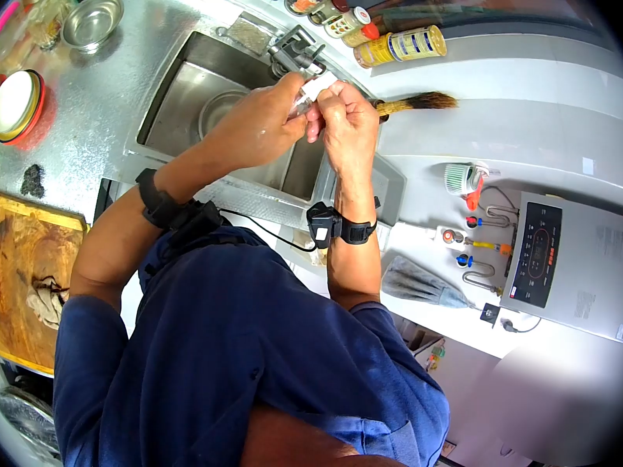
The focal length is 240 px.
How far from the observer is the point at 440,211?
869 mm

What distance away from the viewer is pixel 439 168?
0.839m

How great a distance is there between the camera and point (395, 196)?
0.976 meters

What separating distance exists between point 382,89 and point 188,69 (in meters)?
0.699

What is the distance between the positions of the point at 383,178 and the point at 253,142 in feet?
2.857

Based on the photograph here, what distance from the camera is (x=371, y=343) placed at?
9.54 inches

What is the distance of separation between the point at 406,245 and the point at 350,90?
0.811 m

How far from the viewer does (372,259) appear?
36.2 cm

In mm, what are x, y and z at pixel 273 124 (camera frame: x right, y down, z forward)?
(-35, -105, 211)

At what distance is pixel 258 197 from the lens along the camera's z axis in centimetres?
64.3

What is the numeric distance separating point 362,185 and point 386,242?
790 millimetres

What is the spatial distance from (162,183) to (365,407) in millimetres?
279

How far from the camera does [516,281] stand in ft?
1.598

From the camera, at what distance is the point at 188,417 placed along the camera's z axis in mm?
121

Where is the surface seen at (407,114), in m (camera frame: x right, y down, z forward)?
(0.354, -0.424, 0.734)

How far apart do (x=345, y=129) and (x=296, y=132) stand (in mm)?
54

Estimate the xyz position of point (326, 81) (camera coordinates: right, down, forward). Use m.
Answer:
(0.019, -0.169, 0.229)

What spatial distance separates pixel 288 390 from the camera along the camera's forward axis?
165mm

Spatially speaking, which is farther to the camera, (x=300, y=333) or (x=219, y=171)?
(x=300, y=333)
